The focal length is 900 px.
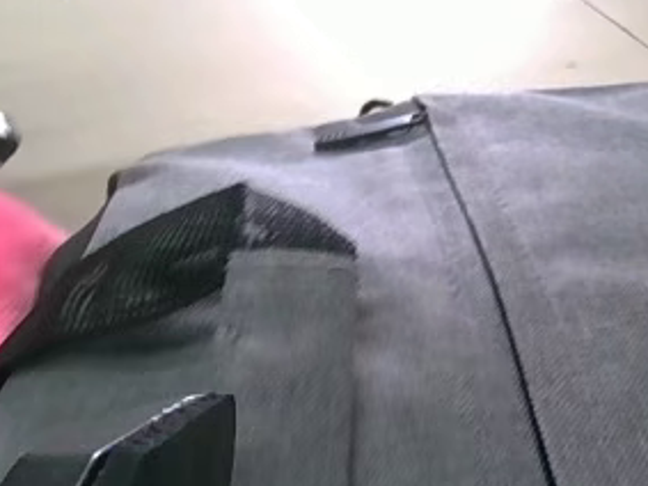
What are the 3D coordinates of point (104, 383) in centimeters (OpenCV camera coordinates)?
(-3.4, 2.2, 14.4)

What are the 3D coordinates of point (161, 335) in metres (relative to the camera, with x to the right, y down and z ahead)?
(-0.026, 0.015, 0.151)

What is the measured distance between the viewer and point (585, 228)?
7.12 inches

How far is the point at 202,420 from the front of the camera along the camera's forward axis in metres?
0.090

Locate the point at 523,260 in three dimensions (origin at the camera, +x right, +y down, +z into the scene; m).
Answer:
(0.038, 0.003, 0.172)

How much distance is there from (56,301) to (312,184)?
8.1 cm

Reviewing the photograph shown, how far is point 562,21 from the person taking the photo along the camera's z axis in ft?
1.443

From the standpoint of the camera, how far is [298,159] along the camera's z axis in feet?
0.783

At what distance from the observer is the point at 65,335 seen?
15.2 centimetres

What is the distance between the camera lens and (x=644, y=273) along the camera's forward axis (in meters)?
0.162

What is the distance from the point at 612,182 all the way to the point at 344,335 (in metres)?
0.085

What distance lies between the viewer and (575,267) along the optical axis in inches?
6.61

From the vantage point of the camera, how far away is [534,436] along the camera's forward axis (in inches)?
5.09

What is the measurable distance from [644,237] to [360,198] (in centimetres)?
6.6

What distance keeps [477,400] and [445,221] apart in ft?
0.207

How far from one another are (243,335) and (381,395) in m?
0.024

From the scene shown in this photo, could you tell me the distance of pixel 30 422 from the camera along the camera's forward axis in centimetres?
13.9

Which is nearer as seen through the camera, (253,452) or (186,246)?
(253,452)
